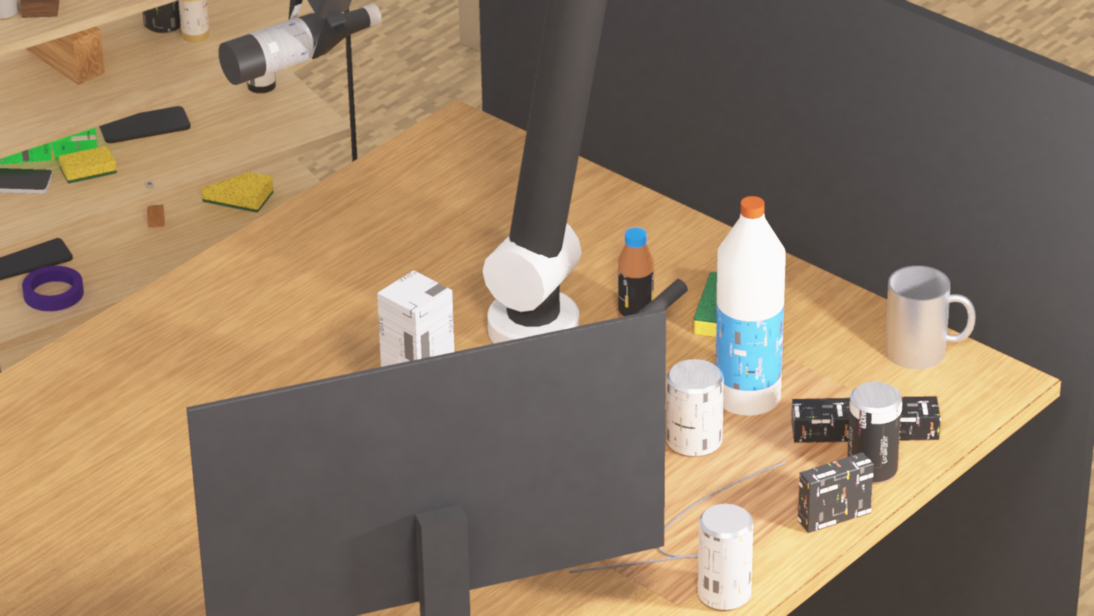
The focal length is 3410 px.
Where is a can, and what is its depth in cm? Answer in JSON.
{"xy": [724, 556], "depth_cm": 417.3}
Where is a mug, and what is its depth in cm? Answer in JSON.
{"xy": [920, 317], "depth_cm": 457.9}
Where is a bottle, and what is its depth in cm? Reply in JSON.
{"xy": [284, 44], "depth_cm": 459.0}
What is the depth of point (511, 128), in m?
5.137
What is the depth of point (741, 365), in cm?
450.4
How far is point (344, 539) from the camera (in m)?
3.934
